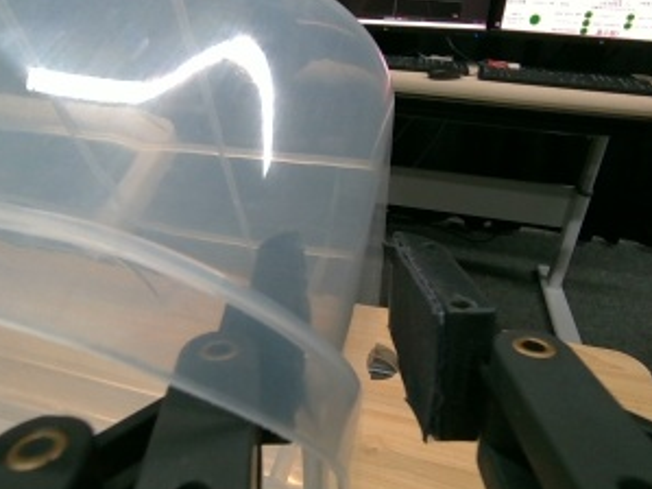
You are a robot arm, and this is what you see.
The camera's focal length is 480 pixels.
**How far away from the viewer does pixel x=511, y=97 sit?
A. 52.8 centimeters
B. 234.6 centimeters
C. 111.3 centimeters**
C

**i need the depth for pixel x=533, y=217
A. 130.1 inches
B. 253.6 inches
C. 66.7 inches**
C

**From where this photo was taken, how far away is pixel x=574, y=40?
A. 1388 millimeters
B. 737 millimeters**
A

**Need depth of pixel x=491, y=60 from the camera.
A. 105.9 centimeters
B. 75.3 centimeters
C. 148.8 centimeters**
C

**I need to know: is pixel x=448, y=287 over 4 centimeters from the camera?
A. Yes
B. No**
A

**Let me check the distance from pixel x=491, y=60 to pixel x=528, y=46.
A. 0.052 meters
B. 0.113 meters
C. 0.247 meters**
B

